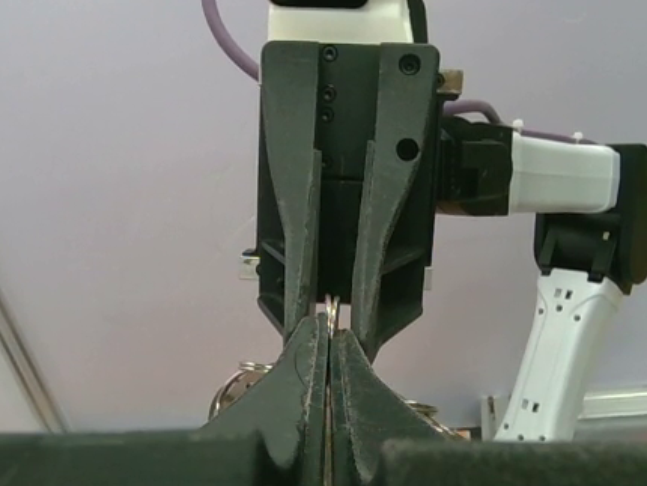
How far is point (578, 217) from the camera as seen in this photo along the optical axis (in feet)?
1.70

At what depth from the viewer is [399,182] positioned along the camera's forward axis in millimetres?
195

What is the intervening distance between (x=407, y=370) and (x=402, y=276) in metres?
0.65

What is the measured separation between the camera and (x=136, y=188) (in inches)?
32.19

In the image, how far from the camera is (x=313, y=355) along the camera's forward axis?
0.12 meters

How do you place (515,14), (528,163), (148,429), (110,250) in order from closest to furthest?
(528,163) < (515,14) < (110,250) < (148,429)

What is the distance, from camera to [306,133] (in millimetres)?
203

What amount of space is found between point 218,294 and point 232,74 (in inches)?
12.21

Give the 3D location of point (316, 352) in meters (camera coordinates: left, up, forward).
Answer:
(0.001, -0.022, 0.118)

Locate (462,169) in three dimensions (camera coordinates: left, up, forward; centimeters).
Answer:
(-7.8, 4.1, 33.0)

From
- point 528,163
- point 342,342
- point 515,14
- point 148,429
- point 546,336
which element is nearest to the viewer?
point 342,342

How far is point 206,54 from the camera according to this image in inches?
28.68

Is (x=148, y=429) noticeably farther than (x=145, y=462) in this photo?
Yes

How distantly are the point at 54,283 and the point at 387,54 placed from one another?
0.83m

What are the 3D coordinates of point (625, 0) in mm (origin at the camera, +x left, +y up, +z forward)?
(-314, 252, 612)

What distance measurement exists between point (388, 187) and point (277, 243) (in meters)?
0.05

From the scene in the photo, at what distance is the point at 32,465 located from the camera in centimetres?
3.4

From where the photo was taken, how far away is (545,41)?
25.26 inches

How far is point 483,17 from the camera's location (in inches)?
25.39

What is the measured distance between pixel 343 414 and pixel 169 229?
2.550ft

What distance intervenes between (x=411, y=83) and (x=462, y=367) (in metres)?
0.68

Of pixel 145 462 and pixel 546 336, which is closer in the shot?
pixel 145 462

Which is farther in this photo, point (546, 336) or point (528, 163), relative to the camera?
point (546, 336)
